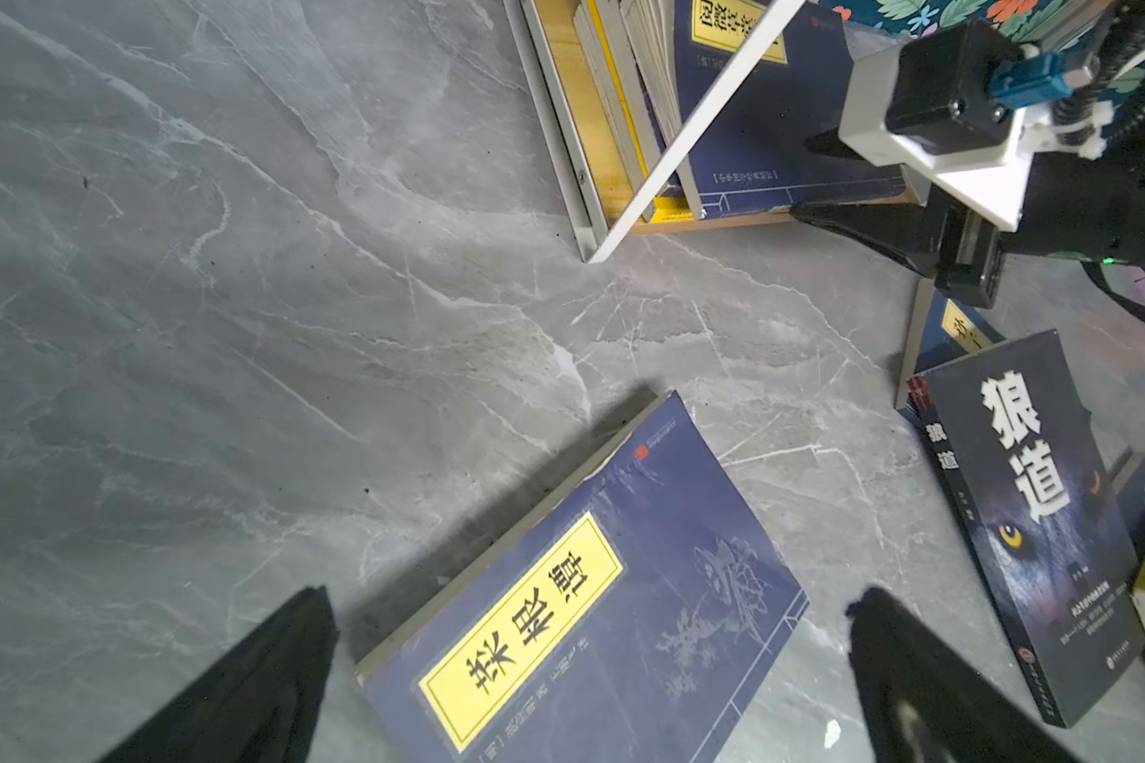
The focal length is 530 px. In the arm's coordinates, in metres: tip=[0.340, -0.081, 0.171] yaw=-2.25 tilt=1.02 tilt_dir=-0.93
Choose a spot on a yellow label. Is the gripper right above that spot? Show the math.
Yellow label: pixel (470, 685)
Going straight down, the gripper lands at: (456, 629)
Offset right in the image ≈ 0.008 m
Offset up in the image ≈ -0.018 m
Image right, in the arm's axes = (cos(yaw), sin(yaw)) = (cos(-2.25), sin(-2.25)) = (-0.628, -0.778)
Image up, in the arm's axes = (-sin(yaw), cos(yaw)) = (0.778, -0.628)
Move = offset right * image right + offset up * image up = 0.008 * (-0.628, -0.778) + (-0.018) * (0.778, -0.628) = (-0.019, 0.005) m
Target = tip + move = (0.340, -0.081) + (-0.019, 0.005) = (0.321, -0.076) m
Length of the move = sqrt((-0.019)^2 + 0.005^2) = 0.01965 m
Lined up (within 0.02 m)? 0.01965 < 0.02, so yes
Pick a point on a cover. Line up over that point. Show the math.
Cover: pixel (587, 672)
Going straight down, the gripper lands at: (456, 629)
Offset right in the image ≈ 0.059 m
Offset up in the image ≈ -0.016 m
Image right, in the arm's axes = (cos(yaw), sin(yaw)) = (cos(-2.25), sin(-2.25)) = (-0.628, -0.778)
Image up, in the arm's axes = (-sin(yaw), cos(yaw)) = (0.778, -0.628)
Move = offset right * image right + offset up * image up = 0.059 * (-0.628, -0.778) + (-0.016) * (0.778, -0.628) = (-0.050, -0.036) m
Target = tip + move = (0.340, -0.081) + (-0.050, -0.036) = (0.290, -0.117) m
Length of the move = sqrt((-0.050)^2 + (-0.036)^2) = 0.062 m
Lined up before the move (within 0.02 m)? 0.062 >= 0.02, so no
